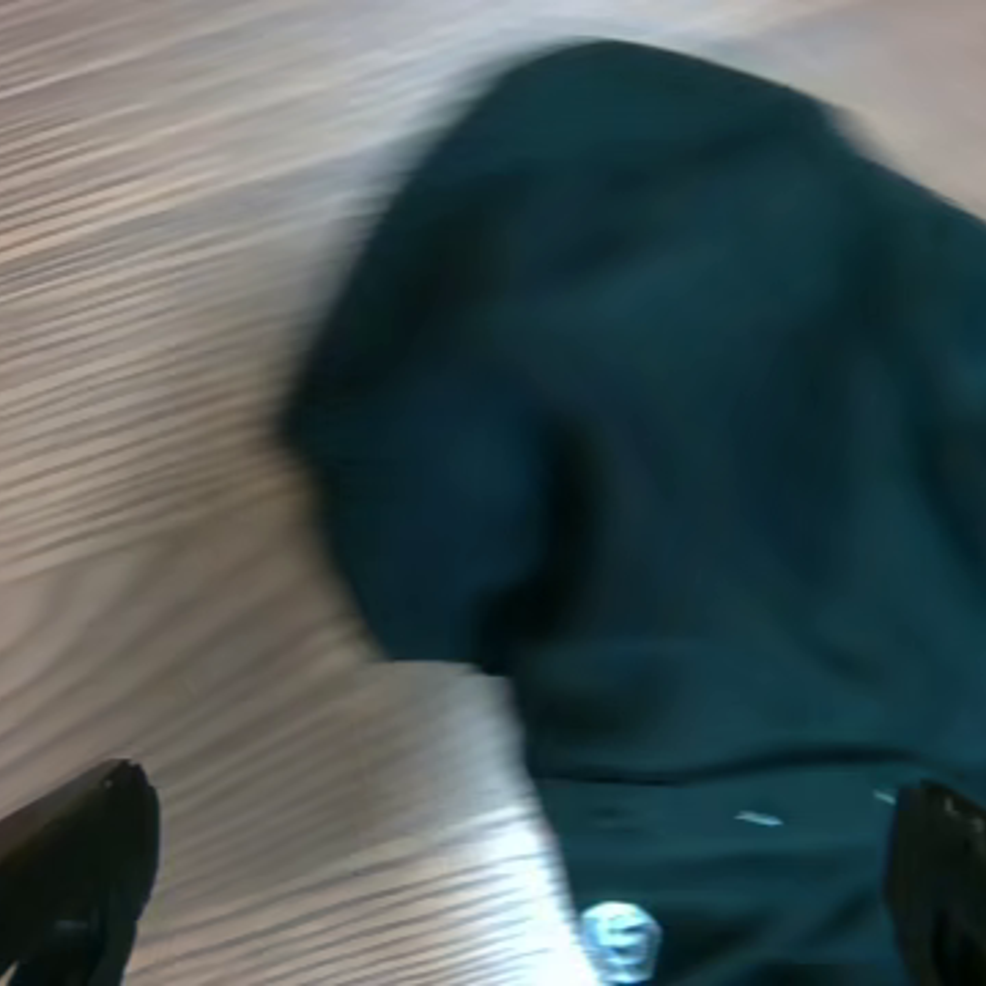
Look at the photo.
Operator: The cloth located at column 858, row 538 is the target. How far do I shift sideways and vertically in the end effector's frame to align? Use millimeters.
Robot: Go 102 millimetres to the right and 61 millimetres down.
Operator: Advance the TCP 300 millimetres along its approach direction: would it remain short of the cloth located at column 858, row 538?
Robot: No.
